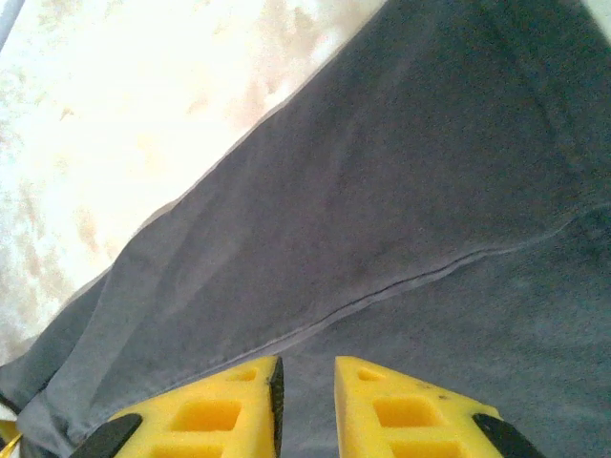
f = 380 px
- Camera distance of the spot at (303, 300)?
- 0.197 m
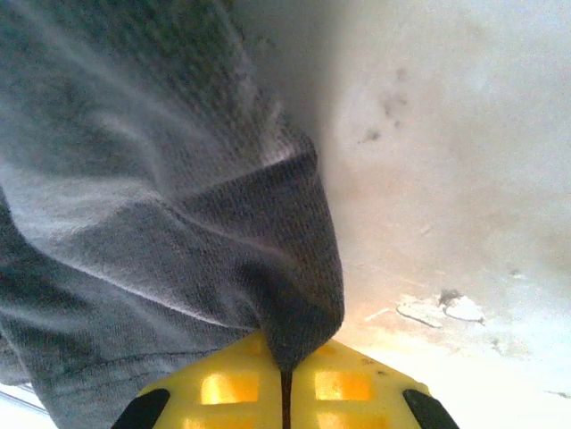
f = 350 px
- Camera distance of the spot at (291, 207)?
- 0.070 m
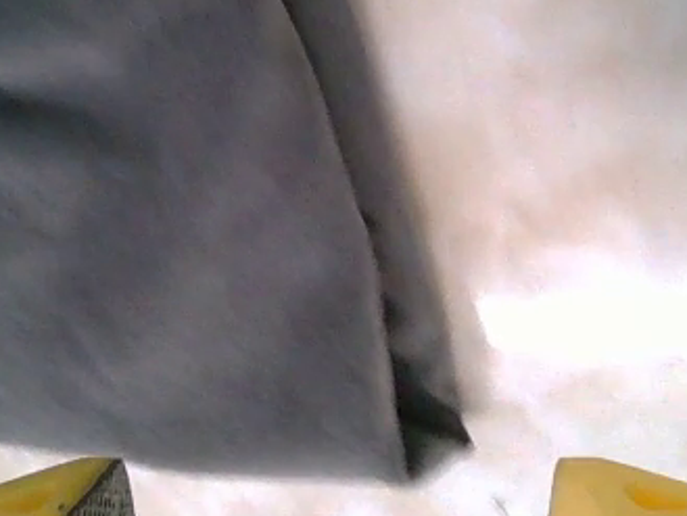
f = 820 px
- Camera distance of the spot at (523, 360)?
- 0.162 m
